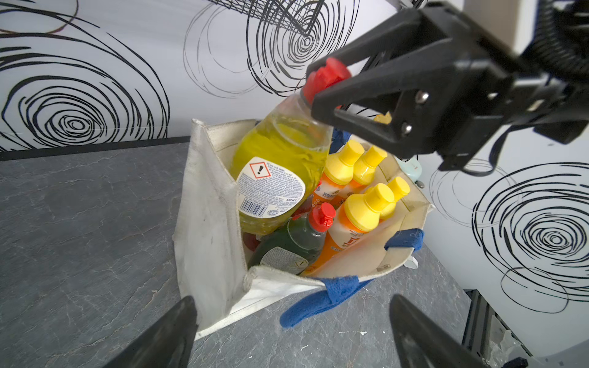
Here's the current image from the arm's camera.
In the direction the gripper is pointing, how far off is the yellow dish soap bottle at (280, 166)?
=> 0.102 metres from the fingertips.
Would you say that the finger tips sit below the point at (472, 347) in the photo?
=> No.
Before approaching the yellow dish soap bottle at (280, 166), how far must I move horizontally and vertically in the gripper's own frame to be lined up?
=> The gripper should go 0.010 metres to the left and 0.023 metres up.
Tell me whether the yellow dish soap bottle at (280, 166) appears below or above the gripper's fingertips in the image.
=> The yellow dish soap bottle at (280, 166) appears above the gripper's fingertips in the image.
